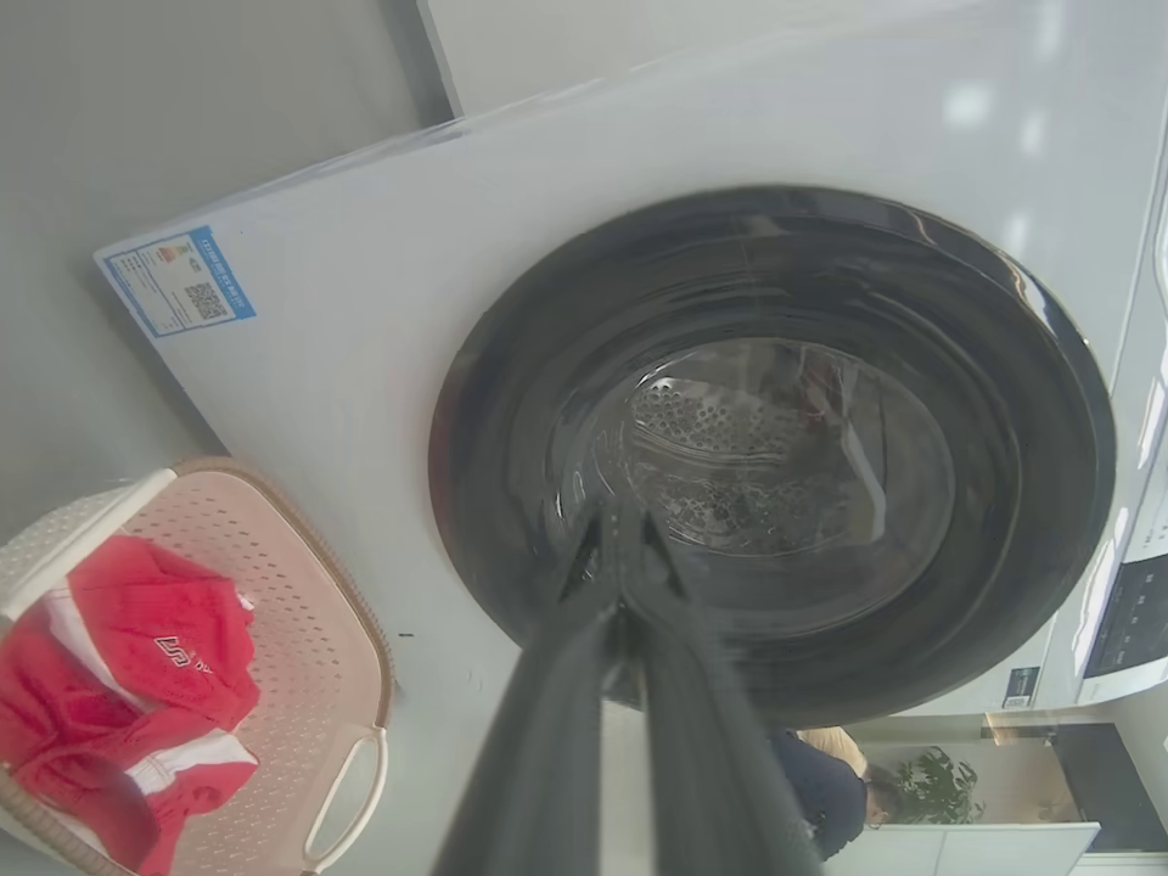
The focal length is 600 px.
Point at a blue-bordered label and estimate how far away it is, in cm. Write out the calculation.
Location: (178, 287)
Endpoints: (163, 238), (193, 328)
Apparent size = √((193 − 163)² + (328 − 238)²) = 95 px
Real size ≈ 6.8 cm
Depth = focal length × real size / apparent size = 600 × 6.8 / 95 = 42.9 cm
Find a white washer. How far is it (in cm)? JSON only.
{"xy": [1022, 117], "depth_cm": 29.8}
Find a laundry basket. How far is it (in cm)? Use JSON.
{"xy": [206, 509], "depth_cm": 44.0}
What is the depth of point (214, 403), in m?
0.500
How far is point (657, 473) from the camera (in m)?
0.495
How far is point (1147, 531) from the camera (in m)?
0.436
